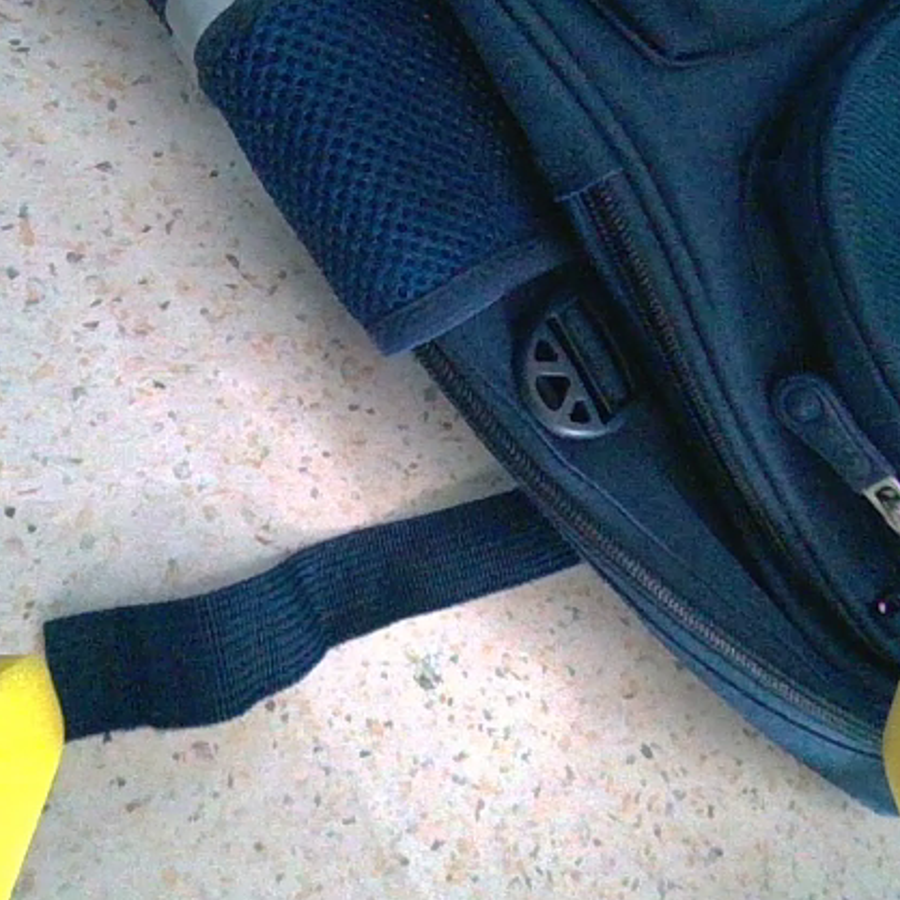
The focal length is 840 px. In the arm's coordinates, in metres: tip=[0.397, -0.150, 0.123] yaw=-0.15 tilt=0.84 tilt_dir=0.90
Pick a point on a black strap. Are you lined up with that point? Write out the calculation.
Black strap: at (188, 662)
Spot straight below the gripper: (234, 655)
Error right in the picture: about -0.010 m
Error up in the picture: about -0.001 m
Picture right, in the arm's axes = (cos(yaw), sin(yaw)) = (cos(-0.15), sin(-0.15)) = (0.989, -0.149)
Picture up, in the arm's axes = (-sin(yaw), cos(yaw)) = (0.149, 0.989)
Move = error right * picture right + error up * picture up = -0.010 * (0.989, -0.149) + (-0.001) * (0.149, 0.989) = (-0.010, 0.001) m
Goal = tip + move = (0.397, -0.150) + (-0.010, 0.001) = (0.387, -0.149) m
Distance to move = sqrt((-0.010)^2 + 0.001^2) = 0.010 m
Lined up (within 0.02 m)? 0.010 < 0.02, so yes
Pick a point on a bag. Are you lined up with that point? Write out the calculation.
Bag: at (743, 199)
Spot straight below the gripper: (234, 655)
Error right in the picture: about 0.085 m
Error up in the picture: about 0.097 m
Picture right, in the arm's axes = (cos(yaw), sin(yaw)) = (cos(-0.15), sin(-0.15)) = (0.989, -0.149)
Picture up, in the arm's axes = (-sin(yaw), cos(yaw)) = (0.149, 0.989)
Move = error right * picture right + error up * picture up = 0.085 * (0.989, -0.149) + 0.097 * (0.149, 0.989) = (0.099, 0.083) m
Goal = tip + move = (0.397, -0.150) + (0.099, 0.083) = (0.496, -0.067) m
Distance to move = sqrt(0.099^2 + 0.083^2) = 0.129 m
Lined up (within 0.02 m)? 0.129 >= 0.02, so no
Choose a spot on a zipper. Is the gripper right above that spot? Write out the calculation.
Zipper: at (599, 550)
Spot straight below the gripper: (234, 655)
Error right in the picture: about 0.067 m
Error up in the picture: about 0.023 m
Picture right, in the arm's axes = (cos(yaw), sin(yaw)) = (cos(-0.15), sin(-0.15)) = (0.989, -0.149)
Picture up, in the arm's axes = (-sin(yaw), cos(yaw)) = (0.149, 0.989)
Move = error right * picture right + error up * picture up = 0.067 * (0.989, -0.149) + 0.023 * (0.149, 0.989) = (0.070, 0.013) m
Goal = tip + move = (0.397, -0.150) + (0.070, 0.013) = (0.467, -0.137) m
Distance to move = sqrt(0.070^2 + 0.013^2) = 0.071 m
Lined up (within 0.02 m)? 0.071 >= 0.02, so no
